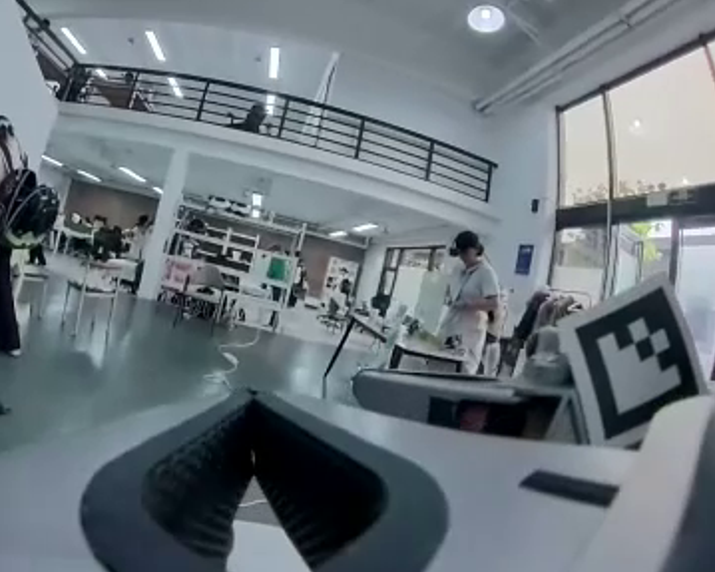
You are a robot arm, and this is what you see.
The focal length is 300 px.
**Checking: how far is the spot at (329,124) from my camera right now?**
Looks like 480.2 cm.

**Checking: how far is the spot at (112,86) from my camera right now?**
Looks like 335.2 cm.

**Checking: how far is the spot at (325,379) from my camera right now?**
Looks like 327.7 cm.

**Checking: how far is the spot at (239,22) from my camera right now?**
Looks like 387.3 cm.

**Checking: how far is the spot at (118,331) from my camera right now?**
Looks like 241.3 cm.

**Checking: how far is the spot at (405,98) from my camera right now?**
Looks like 533.8 cm.

